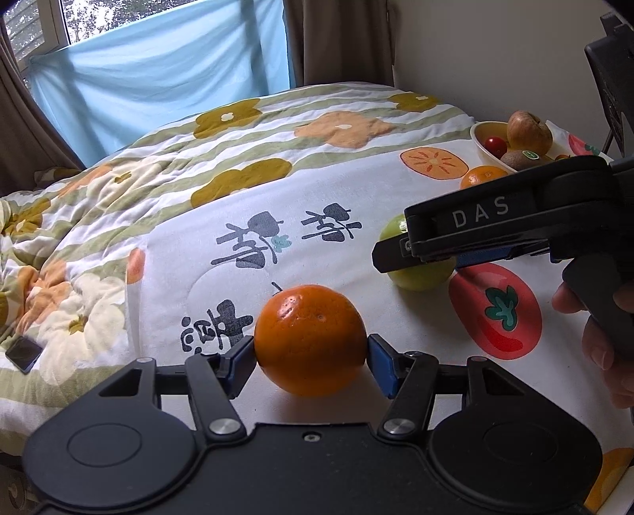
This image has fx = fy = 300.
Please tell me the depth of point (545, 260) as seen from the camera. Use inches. Estimated at 8.1 inches.
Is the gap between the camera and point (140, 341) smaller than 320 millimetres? Yes.
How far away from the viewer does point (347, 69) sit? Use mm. 1247 millimetres or so.
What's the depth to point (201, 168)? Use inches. Estimated at 29.6 inches.
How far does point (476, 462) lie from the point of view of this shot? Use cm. It's about 4.4 centimetres away.
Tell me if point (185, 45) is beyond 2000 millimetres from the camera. No.
